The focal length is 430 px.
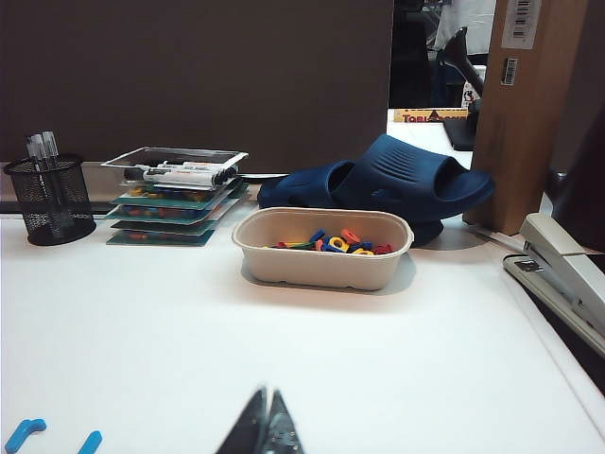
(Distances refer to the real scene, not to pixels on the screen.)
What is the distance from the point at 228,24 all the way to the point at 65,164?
1.006 feet

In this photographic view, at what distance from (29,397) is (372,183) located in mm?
388

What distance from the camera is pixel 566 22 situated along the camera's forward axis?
0.45 metres

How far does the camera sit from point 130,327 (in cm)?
39.7

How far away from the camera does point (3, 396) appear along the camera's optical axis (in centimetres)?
32.3

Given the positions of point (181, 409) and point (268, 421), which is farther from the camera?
point (181, 409)

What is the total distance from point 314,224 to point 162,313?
0.20m

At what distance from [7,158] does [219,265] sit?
1.689 ft

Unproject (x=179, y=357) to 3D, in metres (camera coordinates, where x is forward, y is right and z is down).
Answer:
(0.359, -0.107, 0.109)

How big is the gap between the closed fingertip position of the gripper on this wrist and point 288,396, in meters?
0.24

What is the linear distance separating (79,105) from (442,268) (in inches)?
24.29

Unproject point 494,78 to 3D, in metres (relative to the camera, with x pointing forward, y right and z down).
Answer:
(0.505, 0.219, -0.173)

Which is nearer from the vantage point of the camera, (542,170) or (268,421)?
(268,421)

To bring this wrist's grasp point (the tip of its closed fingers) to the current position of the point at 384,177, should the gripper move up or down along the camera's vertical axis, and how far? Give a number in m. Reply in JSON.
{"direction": "up", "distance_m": 0.095}

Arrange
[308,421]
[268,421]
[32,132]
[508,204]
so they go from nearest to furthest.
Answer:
[268,421], [308,421], [508,204], [32,132]

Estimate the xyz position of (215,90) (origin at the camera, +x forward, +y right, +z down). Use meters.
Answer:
(0.683, -0.147, -0.215)

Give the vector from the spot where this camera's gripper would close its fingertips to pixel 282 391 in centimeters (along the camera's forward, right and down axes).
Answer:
(22.6, -1.0, 8.6)

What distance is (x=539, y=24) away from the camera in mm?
445

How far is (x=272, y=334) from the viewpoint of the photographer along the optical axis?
382 millimetres

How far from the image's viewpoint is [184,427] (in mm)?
294

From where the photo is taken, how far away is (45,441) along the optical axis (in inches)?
11.29

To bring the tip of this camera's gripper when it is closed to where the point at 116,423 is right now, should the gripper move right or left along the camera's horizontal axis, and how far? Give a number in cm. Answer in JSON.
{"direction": "left", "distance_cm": 12.3}

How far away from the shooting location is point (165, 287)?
0.46 m

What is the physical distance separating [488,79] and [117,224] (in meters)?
0.50

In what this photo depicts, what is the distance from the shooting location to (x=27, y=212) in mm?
555

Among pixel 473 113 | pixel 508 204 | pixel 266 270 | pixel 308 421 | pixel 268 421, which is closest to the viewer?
pixel 268 421

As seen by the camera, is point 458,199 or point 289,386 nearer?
point 289,386
